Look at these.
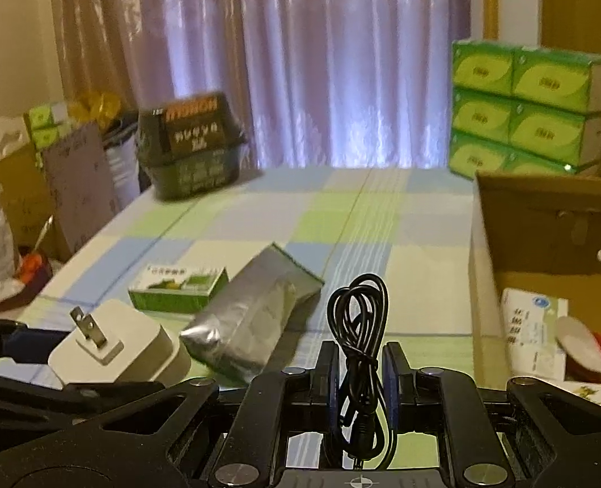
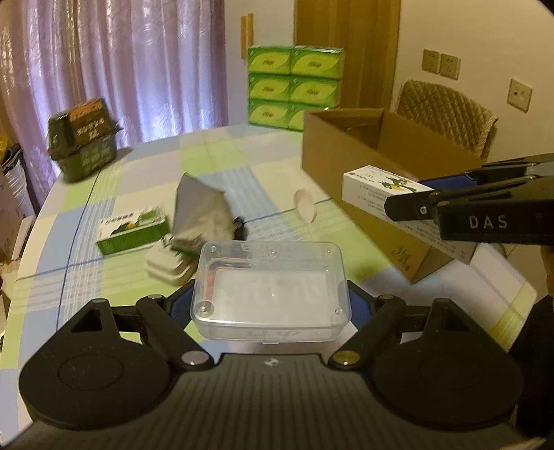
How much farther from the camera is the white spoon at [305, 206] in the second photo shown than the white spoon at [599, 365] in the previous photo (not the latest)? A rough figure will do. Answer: 0.14 m
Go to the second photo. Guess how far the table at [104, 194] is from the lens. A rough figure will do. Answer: Around 0.46 m
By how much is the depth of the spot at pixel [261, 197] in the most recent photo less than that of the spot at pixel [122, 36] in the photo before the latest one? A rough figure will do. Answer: 1.11 m
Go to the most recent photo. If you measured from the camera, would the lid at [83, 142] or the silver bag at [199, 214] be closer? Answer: The silver bag
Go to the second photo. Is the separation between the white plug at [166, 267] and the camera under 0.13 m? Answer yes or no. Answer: No
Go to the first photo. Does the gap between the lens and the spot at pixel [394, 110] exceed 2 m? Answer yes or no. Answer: No
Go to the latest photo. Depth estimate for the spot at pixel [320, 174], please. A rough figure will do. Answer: Around 0.46 m
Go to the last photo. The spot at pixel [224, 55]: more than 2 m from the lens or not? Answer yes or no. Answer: No
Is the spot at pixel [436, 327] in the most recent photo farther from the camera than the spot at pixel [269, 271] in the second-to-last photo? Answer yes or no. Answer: No
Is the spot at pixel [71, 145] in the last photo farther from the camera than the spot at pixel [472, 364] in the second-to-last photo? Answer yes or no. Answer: Yes
